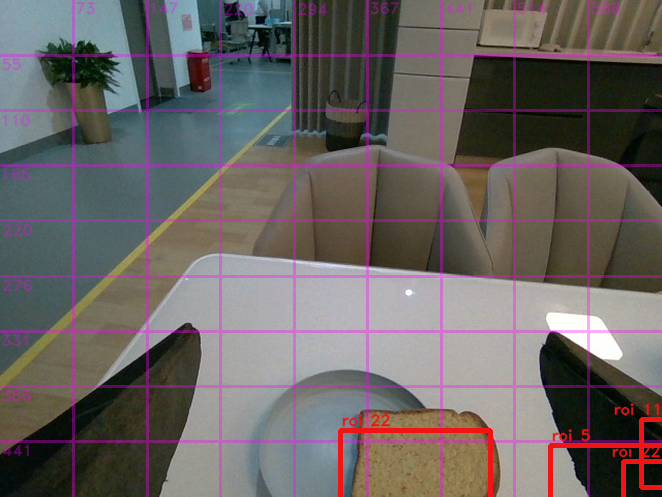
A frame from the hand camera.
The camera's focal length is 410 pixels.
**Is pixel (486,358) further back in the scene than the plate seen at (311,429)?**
Yes

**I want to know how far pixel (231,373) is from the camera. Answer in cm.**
About 56.1 centimetres from the camera.

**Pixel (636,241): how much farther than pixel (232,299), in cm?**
It's 16.0 centimetres farther away.

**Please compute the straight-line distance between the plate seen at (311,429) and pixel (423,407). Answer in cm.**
I get 13.2 centimetres.

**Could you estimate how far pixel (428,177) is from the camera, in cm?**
Roughly 84.5 centimetres from the viewpoint.

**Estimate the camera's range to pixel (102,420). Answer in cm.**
Roughly 6.7 centimetres.

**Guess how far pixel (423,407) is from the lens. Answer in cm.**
Looks like 48.0 centimetres.

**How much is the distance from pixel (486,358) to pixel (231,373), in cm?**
Just about 36.6 centimetres.

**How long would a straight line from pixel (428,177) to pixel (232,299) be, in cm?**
Straight line: 45.8 centimetres.

